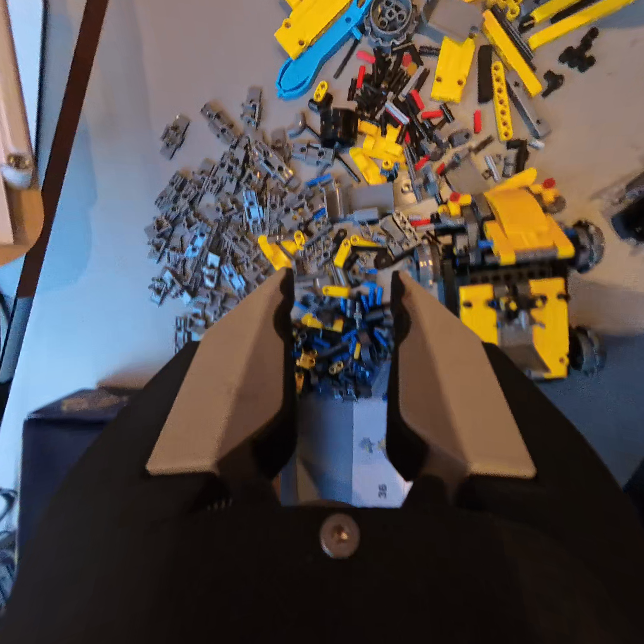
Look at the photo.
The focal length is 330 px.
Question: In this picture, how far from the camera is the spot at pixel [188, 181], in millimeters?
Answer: 301 millimeters.

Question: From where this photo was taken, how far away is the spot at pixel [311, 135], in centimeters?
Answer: 27.3 centimeters.

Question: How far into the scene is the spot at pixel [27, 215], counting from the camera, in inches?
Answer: 10.5 inches.

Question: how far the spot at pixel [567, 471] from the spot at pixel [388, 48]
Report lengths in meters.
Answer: 0.303 meters.

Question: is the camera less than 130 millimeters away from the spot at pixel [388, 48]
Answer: No.

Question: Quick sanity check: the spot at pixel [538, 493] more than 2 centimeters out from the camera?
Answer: Yes.

